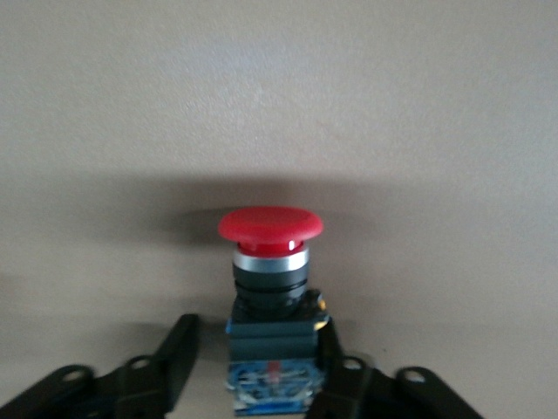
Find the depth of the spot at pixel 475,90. The camera is 140 mm from the spot at pixel 475,90.
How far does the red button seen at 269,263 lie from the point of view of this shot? Its depth is about 122 mm.
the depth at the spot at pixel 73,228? 143 mm, roughly.
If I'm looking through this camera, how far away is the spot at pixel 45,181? Somewhere near 139 mm.
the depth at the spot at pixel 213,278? The depth is 149 mm.
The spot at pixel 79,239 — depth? The camera is 144 mm from the spot at pixel 79,239.
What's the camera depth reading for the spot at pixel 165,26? 131 mm, roughly.
